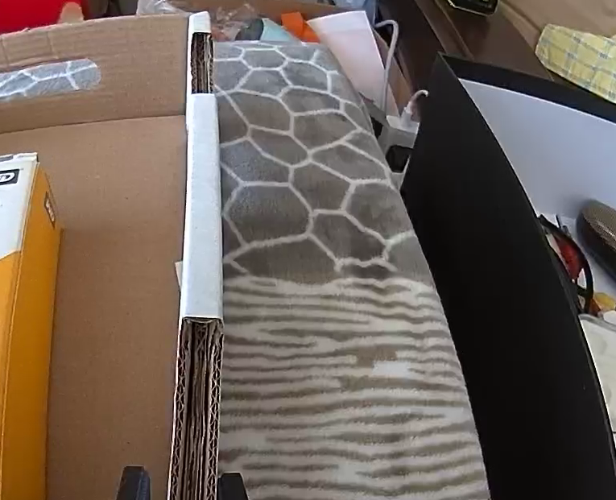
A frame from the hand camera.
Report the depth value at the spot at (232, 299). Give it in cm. about 18 cm
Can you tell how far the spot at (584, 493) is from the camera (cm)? about 13 cm
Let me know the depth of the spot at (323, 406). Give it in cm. about 16 cm
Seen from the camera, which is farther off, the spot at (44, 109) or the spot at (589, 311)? the spot at (589, 311)
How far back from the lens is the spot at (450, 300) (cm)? about 26 cm
